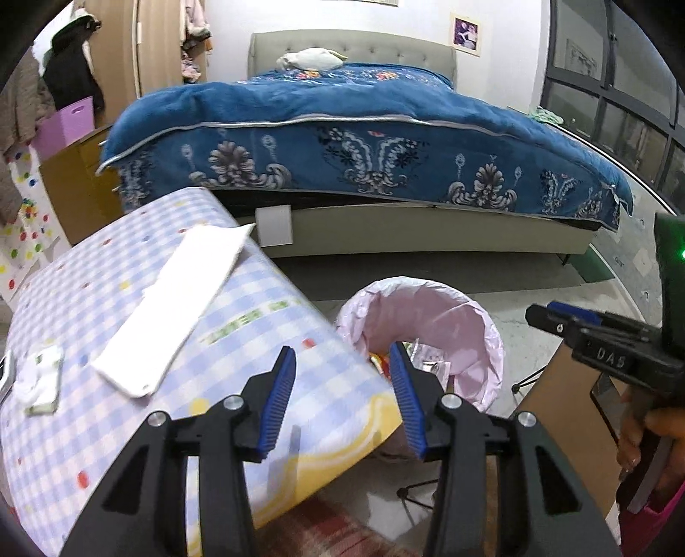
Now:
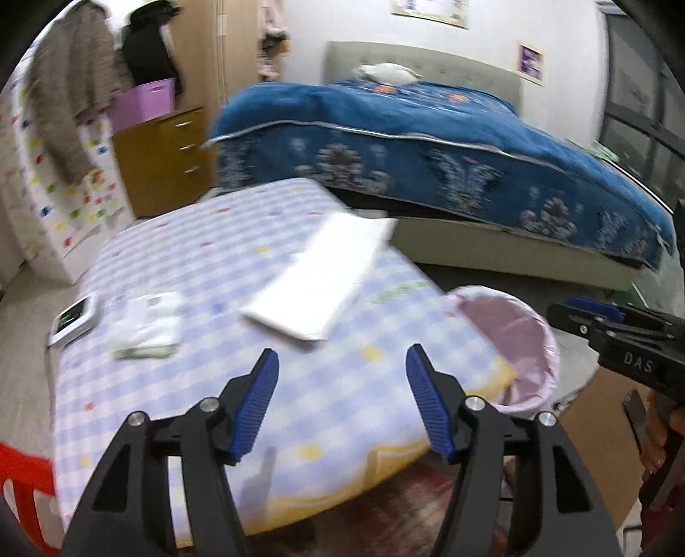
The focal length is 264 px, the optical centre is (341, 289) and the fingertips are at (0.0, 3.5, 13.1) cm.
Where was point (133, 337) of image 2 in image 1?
[28, 398]
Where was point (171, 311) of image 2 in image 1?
[50, 369]
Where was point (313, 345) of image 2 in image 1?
[146, 399]
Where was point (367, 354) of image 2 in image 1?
[194, 409]
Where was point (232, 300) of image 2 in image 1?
[92, 351]
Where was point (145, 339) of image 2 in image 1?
[36, 399]
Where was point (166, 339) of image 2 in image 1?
[48, 398]
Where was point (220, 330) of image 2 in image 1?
[84, 384]
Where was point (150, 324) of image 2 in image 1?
[36, 384]
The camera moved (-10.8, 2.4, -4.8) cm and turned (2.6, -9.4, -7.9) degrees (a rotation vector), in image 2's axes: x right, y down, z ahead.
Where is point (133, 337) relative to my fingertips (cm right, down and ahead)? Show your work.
Match in image 1: (28, 398)
Lens distortion: too large to triangulate
Depth ≈ 18.3 cm
Right of the camera ≈ -19.1 cm
Down from the camera ≈ 4.4 cm
From the fingertips = (right, down, depth) - fingertips = (-19.1, 4.4, 18.3) - (0.0, 3.5, 13.1) = (-19.1, 0.9, 5.2) cm
Between the fingers? no
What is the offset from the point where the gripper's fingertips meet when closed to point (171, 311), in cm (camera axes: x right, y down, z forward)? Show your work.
Match in image 1: (50, 369)
Lens distortion: too large to triangulate
Depth ≈ 21.7 cm
Right of the camera ≈ -16.5 cm
Down from the camera ≈ 2.1 cm
From the fingertips = (right, down, depth) - fingertips = (-16.5, 2.1, 21.7) - (0.0, 3.5, 13.1) = (-16.5, -1.4, 8.6) cm
Between the fingers? no
